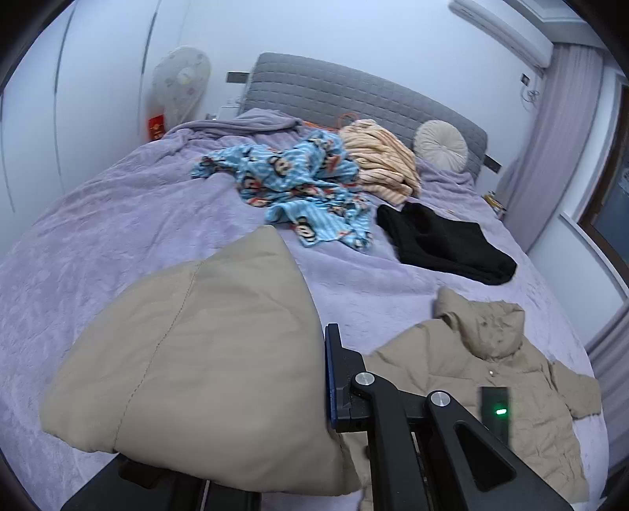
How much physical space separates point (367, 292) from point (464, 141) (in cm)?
135.7

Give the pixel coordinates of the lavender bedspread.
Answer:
(98, 236)

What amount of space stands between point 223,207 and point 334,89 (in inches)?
45.96

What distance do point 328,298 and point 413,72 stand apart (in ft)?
5.31

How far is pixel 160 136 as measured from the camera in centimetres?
125.4

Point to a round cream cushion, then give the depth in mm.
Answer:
[440,146], 1157 mm

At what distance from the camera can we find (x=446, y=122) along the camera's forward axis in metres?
1.11

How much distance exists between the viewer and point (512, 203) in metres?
1.42

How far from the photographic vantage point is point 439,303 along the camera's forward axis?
399mm

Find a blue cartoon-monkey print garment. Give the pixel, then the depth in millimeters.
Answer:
[299, 189], 540 millimeters

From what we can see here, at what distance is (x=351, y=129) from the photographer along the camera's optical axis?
901 millimetres

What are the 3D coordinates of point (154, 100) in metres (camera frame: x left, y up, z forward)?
(1.102, 1.144, 1.067)

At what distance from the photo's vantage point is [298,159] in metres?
0.51

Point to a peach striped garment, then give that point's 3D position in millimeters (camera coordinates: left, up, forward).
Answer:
(377,157), at (-218, 400, 787)

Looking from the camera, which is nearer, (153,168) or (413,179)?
(153,168)

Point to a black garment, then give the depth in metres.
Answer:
(444, 244), 0.532 metres

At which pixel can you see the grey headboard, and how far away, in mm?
[354,98], 1154 mm

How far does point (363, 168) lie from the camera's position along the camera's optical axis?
0.79 m

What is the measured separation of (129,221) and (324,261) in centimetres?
37.6

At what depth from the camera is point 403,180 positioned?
81.2 cm

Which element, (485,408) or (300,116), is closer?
(485,408)

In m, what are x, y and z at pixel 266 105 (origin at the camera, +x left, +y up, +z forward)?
(0.296, 0.970, 1.178)

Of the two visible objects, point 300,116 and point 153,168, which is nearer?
point 153,168
